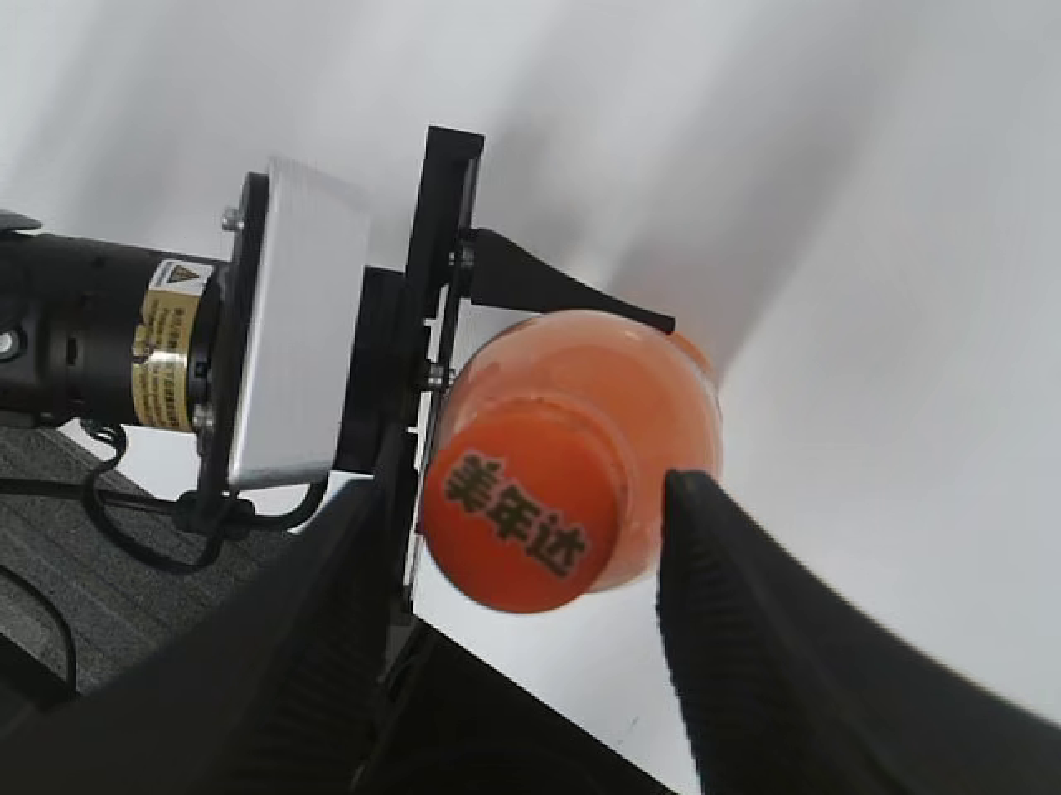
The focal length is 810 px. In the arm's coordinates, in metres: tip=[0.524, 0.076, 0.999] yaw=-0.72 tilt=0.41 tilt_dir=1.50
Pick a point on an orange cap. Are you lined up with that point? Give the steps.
Orange cap: at (524, 492)
Where the gripper would land: (526, 537)
Offset right in the picture ≈ 0.001 m
Offset up in the picture ≈ 0.009 m
Picture right, in the arm's axes = (cos(yaw), sin(yaw)) = (cos(-0.72), sin(-0.72)) = (0.752, -0.659)
Picture up, in the arm's axes = (-sin(yaw), cos(yaw)) = (0.659, 0.752)
Move = offset right × picture right + offset up × picture up = 0.001 × (0.752, -0.659) + 0.009 × (0.659, 0.752) = (0.007, 0.006) m
Target = tip + move = (0.524, 0.076) + (0.007, 0.006) = (0.531, 0.082) m
Distance to move = √(0.007² + 0.006²) = 0.009 m
Lined up (within 0.02 m)? 0.009 < 0.02, so yes
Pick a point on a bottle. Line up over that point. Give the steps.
Bottle: at (569, 418)
Where the gripper would land: (526, 537)
Offset right in the picture ≈ 0.007 m
Offset up in the picture ≈ 0.018 m
Picture right, in the arm's axes = (cos(yaw), sin(yaw)) = (cos(-0.72), sin(-0.72)) = (0.752, -0.659)
Picture up, in the arm's axes = (-sin(yaw), cos(yaw)) = (0.659, 0.752)
Move = offset right × picture right + offset up × picture up = 0.007 × (0.752, -0.659) + 0.018 × (0.659, 0.752) = (0.017, 0.009) m
Target = tip + move = (0.524, 0.076) + (0.017, 0.009) = (0.541, 0.085) m
Distance to move = √(0.017² + 0.009²) = 0.019 m
Lined up to begin with (within 0.02 m)? 0.019 < 0.02, so yes
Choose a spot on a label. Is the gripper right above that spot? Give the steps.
Label: at (168, 310)
Where the gripper would land: (526, 537)
Offset right in the picture ≈ -0.129 m
Offset up in the picture ≈ 0.030 m
Picture right, in the arm's axes = (cos(yaw), sin(yaw)) = (cos(-0.72), sin(-0.72)) = (0.752, -0.659)
Picture up, in the arm's axes = (-sin(yaw), cos(yaw)) = (0.659, 0.752)
Move = offset right × picture right + offset up × picture up = -0.129 × (0.752, -0.659) + 0.030 × (0.659, 0.752) = (-0.077, 0.108) m
Target = tip + move = (0.524, 0.076) + (-0.077, 0.108) = (0.447, 0.184) m
Distance to move = √((-0.077)² + 0.108²) = 0.133 m
Lined up (within 0.02 m)? 0.133 ≥ 0.02, so no
